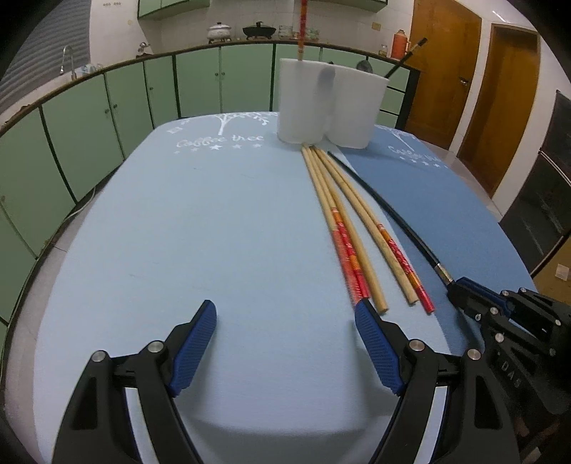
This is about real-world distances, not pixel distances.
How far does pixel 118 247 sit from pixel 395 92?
201.9 centimetres

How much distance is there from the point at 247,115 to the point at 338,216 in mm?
305

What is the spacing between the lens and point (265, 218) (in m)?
0.182

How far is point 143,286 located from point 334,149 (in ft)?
0.943

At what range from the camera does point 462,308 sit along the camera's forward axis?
0.412ft

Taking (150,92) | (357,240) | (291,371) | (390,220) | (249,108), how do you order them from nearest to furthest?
(291,371) < (357,240) < (390,220) < (150,92) < (249,108)

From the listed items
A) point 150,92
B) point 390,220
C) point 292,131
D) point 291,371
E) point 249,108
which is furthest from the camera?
point 249,108

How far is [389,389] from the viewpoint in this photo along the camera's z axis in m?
0.097

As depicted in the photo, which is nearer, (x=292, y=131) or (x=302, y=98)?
(x=302, y=98)

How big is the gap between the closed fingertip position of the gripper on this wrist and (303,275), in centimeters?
2.6

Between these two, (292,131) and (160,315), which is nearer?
(160,315)

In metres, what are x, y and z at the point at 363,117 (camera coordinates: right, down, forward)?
(0.110, -0.179, 0.261)

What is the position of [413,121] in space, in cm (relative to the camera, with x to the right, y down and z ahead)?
(146.3, -138.9, 191.6)

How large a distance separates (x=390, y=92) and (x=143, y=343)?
2040mm

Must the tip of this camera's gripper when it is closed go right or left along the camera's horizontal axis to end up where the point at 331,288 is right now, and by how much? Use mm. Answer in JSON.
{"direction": "right", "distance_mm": 30}

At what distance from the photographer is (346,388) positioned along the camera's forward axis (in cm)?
9.9

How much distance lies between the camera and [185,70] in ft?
4.510

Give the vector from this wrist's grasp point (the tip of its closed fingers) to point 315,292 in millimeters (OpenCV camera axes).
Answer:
(19, -2, 10)

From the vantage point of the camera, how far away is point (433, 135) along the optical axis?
77.31 inches

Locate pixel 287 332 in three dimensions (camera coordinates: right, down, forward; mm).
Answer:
(1, 53, 121)

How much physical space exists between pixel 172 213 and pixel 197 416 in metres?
0.164

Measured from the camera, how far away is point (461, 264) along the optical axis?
0.165m

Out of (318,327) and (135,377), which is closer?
(135,377)

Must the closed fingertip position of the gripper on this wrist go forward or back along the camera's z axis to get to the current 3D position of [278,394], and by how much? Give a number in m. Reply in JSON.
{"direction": "back", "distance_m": 0.034}

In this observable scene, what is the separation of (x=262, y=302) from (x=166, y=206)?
134 millimetres

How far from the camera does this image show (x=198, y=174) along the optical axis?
22.2 cm

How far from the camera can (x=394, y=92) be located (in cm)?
133.1
